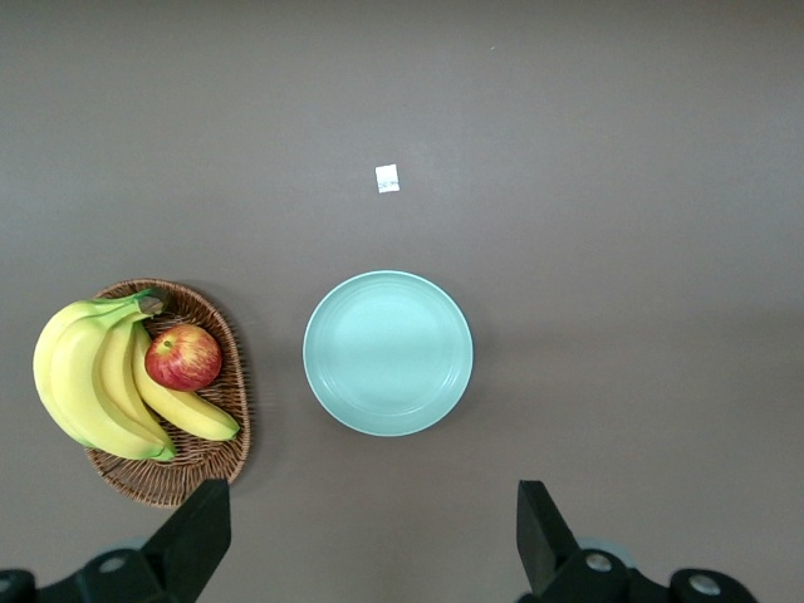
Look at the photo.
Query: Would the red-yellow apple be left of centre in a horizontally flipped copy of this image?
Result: no
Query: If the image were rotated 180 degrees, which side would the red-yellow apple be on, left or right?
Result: right
